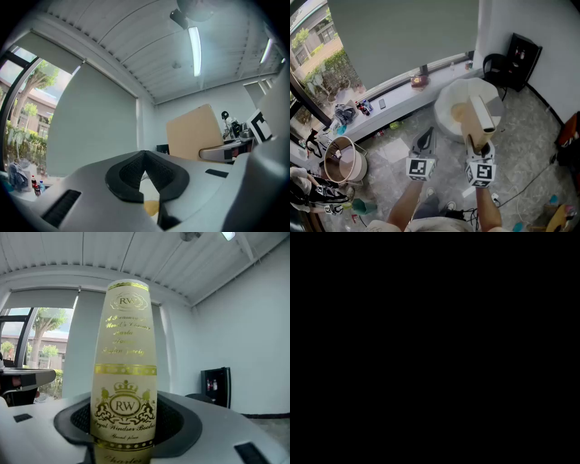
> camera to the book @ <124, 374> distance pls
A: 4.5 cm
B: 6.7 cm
B
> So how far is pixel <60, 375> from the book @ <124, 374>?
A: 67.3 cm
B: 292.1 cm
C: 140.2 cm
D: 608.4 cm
C
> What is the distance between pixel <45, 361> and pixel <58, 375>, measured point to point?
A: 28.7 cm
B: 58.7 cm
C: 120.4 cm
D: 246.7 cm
A
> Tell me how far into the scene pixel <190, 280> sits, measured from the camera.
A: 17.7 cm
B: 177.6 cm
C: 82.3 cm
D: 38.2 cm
B
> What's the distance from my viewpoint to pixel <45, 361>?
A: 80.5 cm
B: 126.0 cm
A
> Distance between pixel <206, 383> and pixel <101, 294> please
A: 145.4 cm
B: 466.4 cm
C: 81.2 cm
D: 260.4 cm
D
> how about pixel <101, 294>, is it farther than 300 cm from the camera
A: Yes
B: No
B
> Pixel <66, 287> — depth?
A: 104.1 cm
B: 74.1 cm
A
